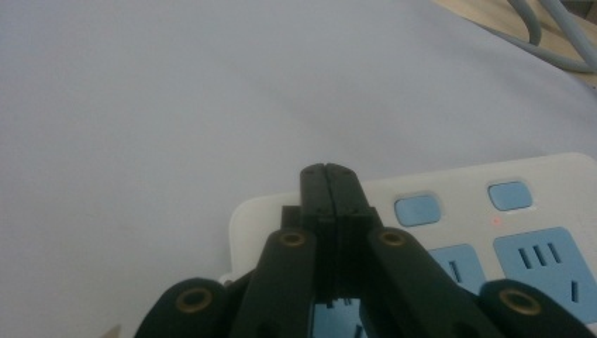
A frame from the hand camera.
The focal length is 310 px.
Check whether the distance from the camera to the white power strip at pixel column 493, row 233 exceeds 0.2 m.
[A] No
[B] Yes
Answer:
[A] No
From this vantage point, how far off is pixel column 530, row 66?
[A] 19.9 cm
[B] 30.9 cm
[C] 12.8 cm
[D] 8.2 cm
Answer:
[A] 19.9 cm
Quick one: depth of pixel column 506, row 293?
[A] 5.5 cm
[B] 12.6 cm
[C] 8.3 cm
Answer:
[A] 5.5 cm
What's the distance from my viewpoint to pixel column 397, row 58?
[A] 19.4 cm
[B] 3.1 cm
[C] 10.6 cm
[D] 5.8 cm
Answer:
[A] 19.4 cm
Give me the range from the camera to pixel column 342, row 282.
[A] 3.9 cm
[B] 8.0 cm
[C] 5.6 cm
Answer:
[B] 8.0 cm
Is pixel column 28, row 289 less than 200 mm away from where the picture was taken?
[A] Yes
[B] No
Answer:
[A] Yes
